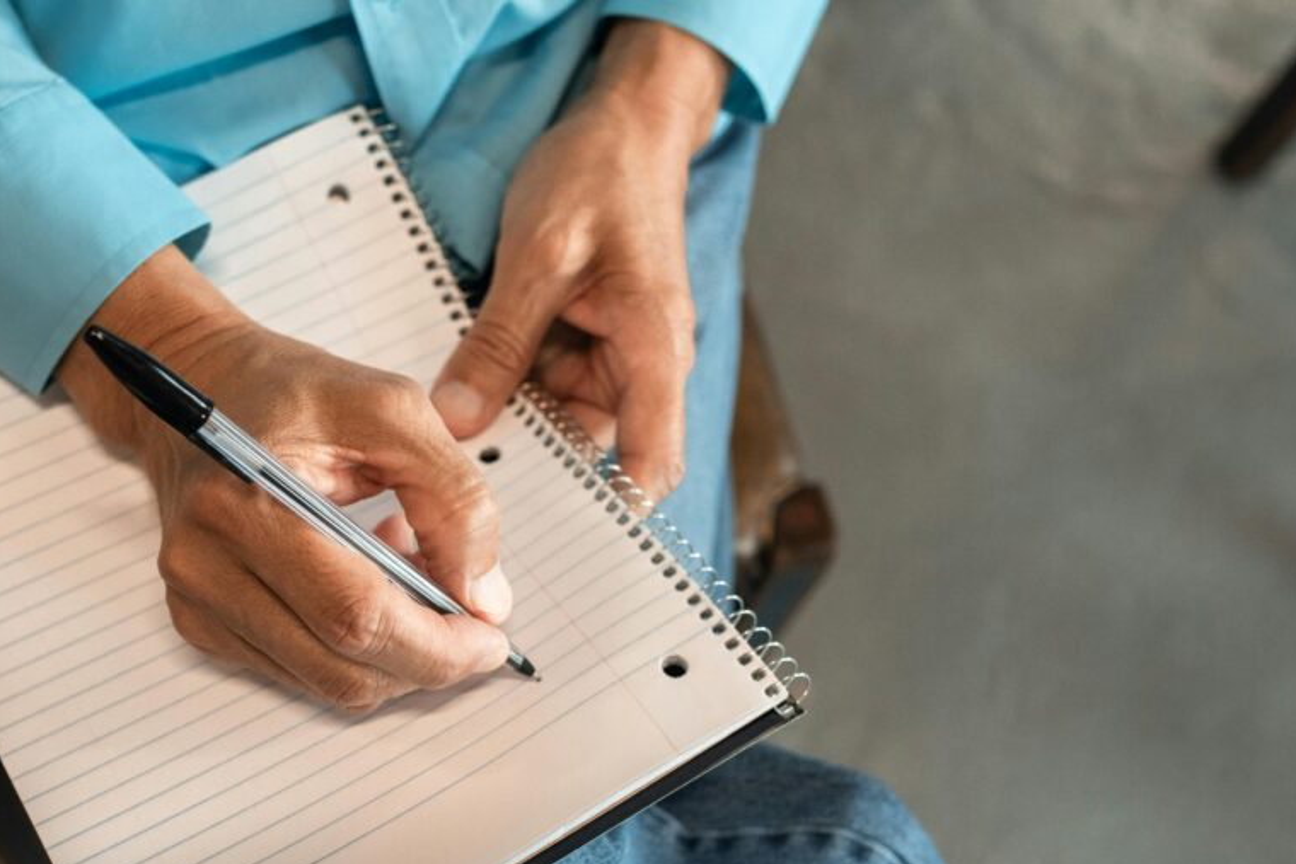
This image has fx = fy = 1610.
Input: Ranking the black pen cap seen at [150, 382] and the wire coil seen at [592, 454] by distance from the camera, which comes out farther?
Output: The wire coil.
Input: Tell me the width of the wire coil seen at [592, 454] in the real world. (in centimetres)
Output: 1.4 centimetres.
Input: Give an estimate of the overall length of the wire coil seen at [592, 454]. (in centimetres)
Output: 24.3 centimetres.
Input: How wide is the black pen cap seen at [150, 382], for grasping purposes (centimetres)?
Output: 1.1 centimetres.
